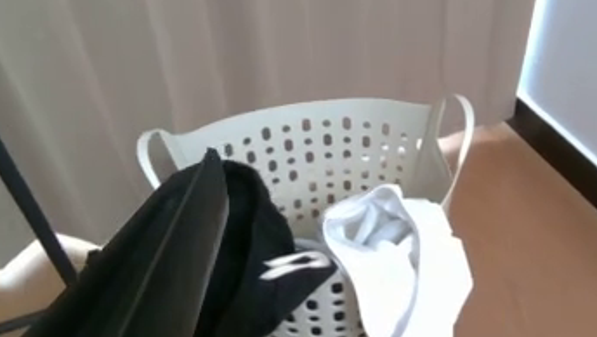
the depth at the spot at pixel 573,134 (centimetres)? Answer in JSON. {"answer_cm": 121.5}
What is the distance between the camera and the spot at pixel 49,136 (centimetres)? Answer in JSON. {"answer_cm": 106.1}
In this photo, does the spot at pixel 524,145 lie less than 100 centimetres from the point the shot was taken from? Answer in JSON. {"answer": false}
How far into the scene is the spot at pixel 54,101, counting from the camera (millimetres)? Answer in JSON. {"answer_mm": 1048}
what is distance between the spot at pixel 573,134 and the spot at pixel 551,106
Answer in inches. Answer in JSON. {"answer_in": 3.7}
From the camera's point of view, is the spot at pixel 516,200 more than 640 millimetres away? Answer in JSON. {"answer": true}
